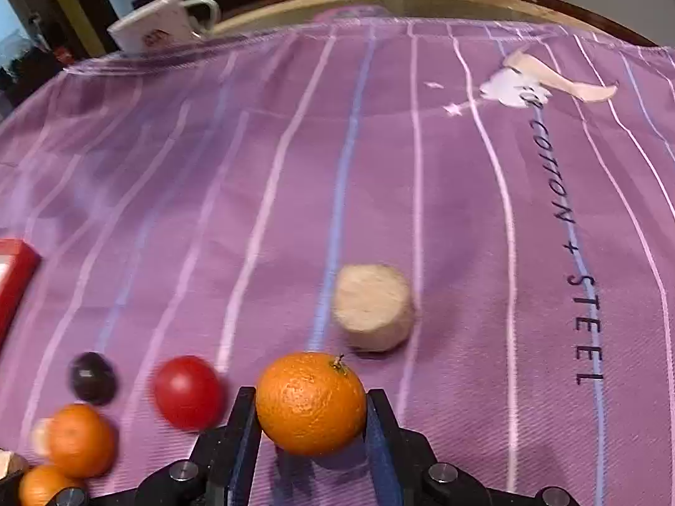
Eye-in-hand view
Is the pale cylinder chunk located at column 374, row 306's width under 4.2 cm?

Yep.

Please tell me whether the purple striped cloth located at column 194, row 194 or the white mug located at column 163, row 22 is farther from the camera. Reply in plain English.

Of the purple striped cloth located at column 194, row 194 and the white mug located at column 163, row 22, the one sitting further away is the white mug.

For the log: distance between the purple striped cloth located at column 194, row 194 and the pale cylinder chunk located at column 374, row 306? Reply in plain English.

The real-world distance between the purple striped cloth located at column 194, row 194 and the pale cylinder chunk located at column 374, row 306 is approximately 15.9 cm.

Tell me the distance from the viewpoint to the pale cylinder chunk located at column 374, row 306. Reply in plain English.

From where the picture was taken, the pale cylinder chunk located at column 374, row 306 is about 14.2 cm away.

